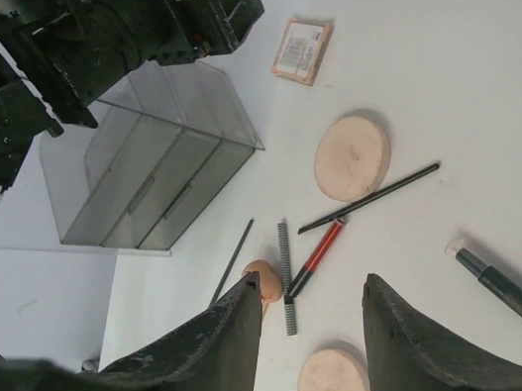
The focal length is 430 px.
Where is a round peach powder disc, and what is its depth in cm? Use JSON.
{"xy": [355, 151], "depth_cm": 43.3}
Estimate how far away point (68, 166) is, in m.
0.561
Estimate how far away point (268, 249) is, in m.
0.522
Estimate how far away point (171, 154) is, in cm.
51.9
